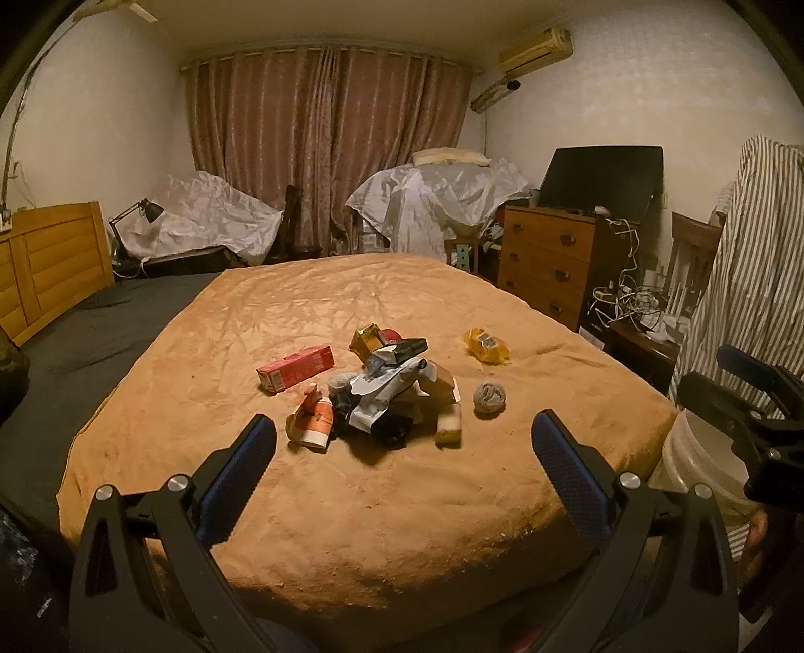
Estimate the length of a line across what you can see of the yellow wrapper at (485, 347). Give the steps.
Physical span: about 9.2 cm
Edges: (467, 336), (507, 361)
Span in the image = sqrt((507 - 467)^2 + (361 - 336)^2) = 47 px
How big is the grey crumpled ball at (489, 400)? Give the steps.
Physical span: about 5.2 cm
Edges: (489, 381), (489, 417)
Span in the image = 417 - 381 = 36 px
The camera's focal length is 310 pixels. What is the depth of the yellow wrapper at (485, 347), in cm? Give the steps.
Depth = focal length * physical span / span in the image = 310 * 9.2 / 47 = 60.7 cm
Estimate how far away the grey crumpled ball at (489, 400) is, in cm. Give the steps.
Depth = focal length * physical span / span in the image = 310 * 5.2 / 36 = 44.8 cm
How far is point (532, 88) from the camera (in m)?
1.782
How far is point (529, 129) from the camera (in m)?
1.964
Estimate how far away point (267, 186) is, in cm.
224.3
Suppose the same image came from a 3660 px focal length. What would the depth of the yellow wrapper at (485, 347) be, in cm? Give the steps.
Depth = focal length * physical span / span in the image = 3660 * 9.2 / 47 = 716.4 cm
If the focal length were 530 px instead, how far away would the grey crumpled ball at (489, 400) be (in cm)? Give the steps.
Depth = focal length * physical span / span in the image = 530 * 5.2 / 36 = 76.6 cm
